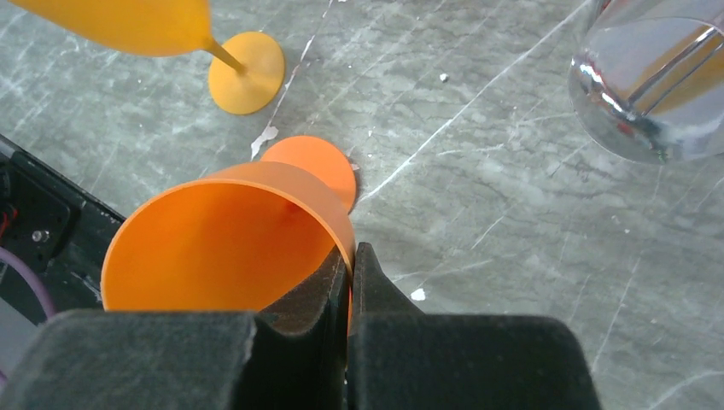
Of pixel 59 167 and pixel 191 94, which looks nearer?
pixel 191 94

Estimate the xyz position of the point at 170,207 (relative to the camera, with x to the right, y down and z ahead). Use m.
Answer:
(-0.067, 0.002, 0.125)

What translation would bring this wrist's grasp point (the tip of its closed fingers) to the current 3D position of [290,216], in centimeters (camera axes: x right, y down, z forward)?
(-3.5, -1.2, 4.4)

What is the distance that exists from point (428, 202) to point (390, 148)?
51mm

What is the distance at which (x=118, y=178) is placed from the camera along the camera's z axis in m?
0.35

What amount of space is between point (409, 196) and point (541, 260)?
0.10 meters

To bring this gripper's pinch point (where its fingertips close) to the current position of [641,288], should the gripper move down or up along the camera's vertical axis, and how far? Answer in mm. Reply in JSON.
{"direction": "down", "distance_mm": 34}

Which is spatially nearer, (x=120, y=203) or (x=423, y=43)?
(x=423, y=43)

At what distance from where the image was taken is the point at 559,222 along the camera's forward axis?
0.25 metres

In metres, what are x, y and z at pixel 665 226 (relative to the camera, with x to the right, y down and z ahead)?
(0.186, 0.015, 0.230)

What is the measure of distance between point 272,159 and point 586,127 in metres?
0.22

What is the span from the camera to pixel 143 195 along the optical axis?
33.6 centimetres

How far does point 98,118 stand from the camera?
0.36 meters

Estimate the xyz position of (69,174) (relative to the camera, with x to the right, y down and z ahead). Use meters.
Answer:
(-0.295, -0.028, 0.362)

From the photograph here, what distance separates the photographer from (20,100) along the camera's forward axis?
1.283 feet

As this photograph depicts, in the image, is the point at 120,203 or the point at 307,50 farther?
the point at 120,203

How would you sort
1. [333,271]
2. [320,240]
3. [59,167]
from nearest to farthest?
[333,271] → [320,240] → [59,167]

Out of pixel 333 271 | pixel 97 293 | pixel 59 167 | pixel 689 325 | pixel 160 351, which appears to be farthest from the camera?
pixel 59 167

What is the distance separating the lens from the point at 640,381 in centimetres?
22.4

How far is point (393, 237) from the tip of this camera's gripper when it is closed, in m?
0.13

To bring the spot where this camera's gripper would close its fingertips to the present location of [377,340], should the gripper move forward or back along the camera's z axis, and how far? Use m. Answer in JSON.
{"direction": "back", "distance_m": 0.117}

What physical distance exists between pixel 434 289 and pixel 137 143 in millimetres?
300

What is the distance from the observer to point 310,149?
0.924 ft

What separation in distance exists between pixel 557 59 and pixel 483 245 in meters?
0.14

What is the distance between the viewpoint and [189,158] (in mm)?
327

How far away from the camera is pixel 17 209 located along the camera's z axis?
359mm

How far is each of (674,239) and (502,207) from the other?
4.09 inches
